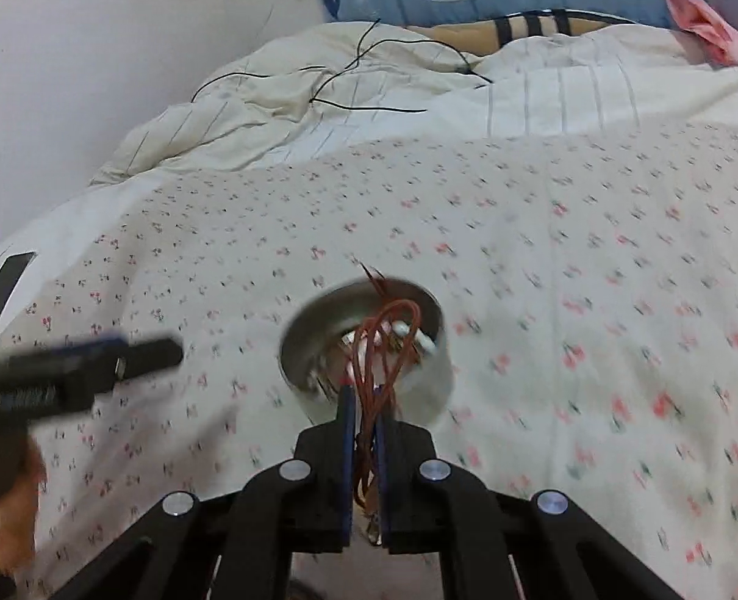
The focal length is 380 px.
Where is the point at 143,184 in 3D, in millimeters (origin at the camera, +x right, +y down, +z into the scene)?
(-396, -206, 555)

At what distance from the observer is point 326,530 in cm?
6.3

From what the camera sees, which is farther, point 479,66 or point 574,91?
point 479,66

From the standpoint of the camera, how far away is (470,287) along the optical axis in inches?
10.61

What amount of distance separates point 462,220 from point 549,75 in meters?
0.352

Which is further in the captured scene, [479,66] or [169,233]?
[479,66]

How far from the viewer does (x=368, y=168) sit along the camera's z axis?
46.2cm

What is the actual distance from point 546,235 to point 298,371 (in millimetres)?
214

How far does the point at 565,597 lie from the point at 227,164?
76.7cm

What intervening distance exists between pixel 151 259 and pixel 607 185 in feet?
1.850

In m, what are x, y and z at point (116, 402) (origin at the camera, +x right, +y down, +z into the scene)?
(-0.246, 0.099, 0.296)

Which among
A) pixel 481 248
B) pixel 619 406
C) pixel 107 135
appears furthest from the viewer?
pixel 107 135

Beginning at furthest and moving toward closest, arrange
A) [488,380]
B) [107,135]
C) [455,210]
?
[107,135] → [455,210] → [488,380]

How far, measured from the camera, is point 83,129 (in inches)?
22.77

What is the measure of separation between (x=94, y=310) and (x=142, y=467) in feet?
0.809

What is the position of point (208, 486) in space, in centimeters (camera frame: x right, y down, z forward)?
(-10.4, 12.0, 20.5)

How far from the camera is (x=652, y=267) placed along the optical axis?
0.703ft

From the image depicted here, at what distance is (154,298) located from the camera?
39.9 centimetres

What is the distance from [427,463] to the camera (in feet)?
0.262

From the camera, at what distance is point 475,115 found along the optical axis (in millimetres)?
488

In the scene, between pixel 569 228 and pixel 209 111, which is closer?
pixel 569 228

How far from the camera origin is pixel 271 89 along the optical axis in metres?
0.711

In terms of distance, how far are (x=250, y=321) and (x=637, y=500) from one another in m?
0.305
